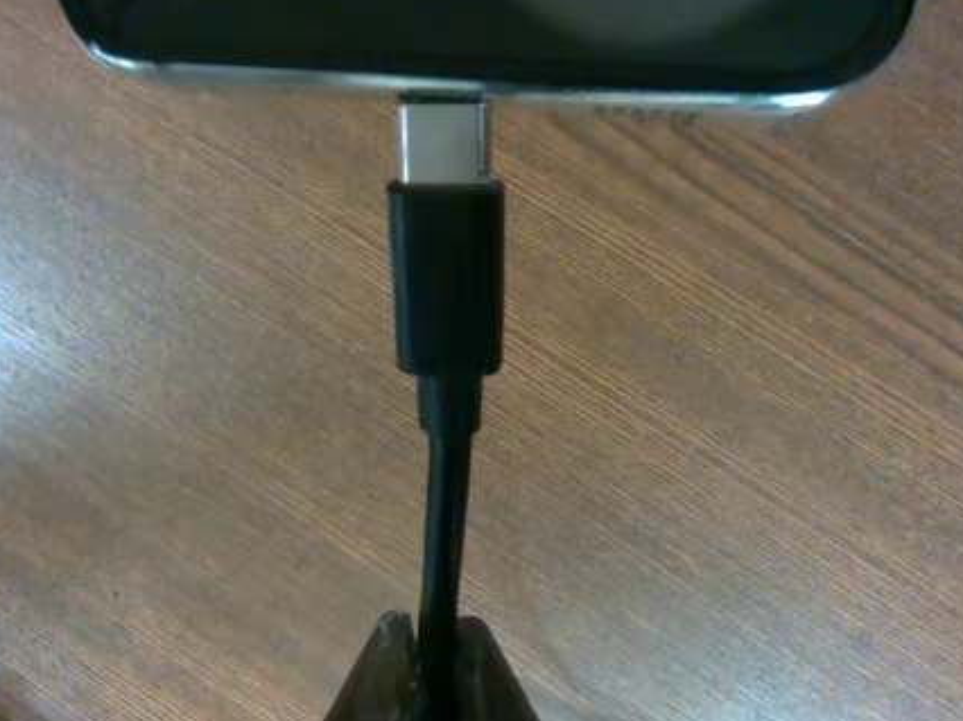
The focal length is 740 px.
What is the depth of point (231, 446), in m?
0.286
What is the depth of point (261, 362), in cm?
28.3
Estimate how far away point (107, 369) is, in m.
0.290
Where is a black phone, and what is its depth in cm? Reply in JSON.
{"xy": [672, 41], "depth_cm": 5.7}
